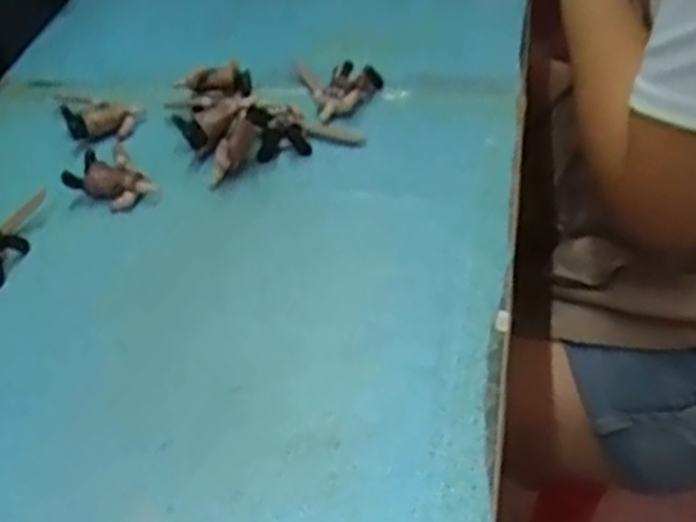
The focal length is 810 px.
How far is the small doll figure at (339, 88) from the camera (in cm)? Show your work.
Endpoints: (298, 79), (383, 79)
True span: about 6.4 cm
Span in the image = 383 - 298 = 85 px
Distance = focal length * true span / span in the image = 810 * 6.4 / 85 = 61.0 cm
